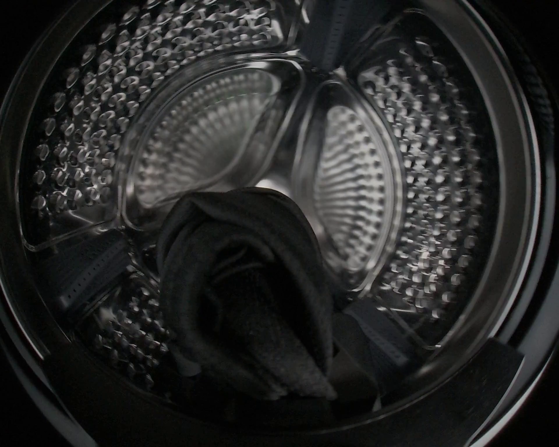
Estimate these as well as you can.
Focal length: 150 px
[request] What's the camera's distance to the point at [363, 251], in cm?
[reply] about 25.6 cm
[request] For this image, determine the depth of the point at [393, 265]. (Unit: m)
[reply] about 0.233 m
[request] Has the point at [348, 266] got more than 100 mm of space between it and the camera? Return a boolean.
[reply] true
